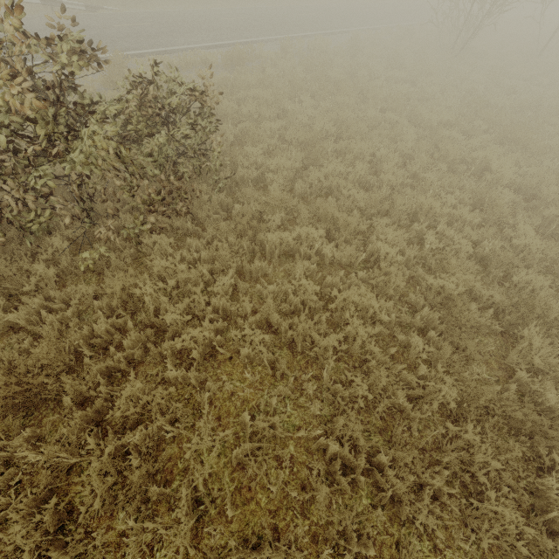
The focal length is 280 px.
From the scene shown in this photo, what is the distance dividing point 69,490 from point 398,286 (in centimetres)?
500

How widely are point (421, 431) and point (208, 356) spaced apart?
9.67 ft

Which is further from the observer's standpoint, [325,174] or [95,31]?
[95,31]

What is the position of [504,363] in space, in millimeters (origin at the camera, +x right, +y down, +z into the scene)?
(3392, 1271, 4215)

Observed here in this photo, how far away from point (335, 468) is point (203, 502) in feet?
4.77

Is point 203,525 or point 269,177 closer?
point 203,525

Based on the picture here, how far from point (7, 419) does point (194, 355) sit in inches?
86.8

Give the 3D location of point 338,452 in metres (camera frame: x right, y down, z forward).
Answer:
(0.66, 1.93, 3.11)

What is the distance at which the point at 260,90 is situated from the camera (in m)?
8.89

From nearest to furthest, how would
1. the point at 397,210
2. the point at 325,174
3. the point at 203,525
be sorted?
1. the point at 203,525
2. the point at 397,210
3. the point at 325,174

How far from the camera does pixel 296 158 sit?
22.6 ft

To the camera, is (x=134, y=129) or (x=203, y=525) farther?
(x=134, y=129)

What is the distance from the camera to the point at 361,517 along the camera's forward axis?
2.82 m

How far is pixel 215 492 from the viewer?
300 cm

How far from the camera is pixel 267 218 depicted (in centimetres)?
541

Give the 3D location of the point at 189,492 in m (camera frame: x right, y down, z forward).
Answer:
(-0.87, 2.07, 2.72)

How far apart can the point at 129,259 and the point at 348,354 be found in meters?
3.74

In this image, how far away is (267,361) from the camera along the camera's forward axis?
12.7ft

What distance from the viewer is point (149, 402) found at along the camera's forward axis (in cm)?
319

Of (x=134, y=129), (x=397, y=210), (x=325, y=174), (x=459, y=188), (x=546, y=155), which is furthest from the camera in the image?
(x=546, y=155)

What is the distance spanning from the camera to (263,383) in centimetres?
376

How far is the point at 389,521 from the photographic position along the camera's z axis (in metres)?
2.96

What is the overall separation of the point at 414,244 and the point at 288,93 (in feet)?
23.7
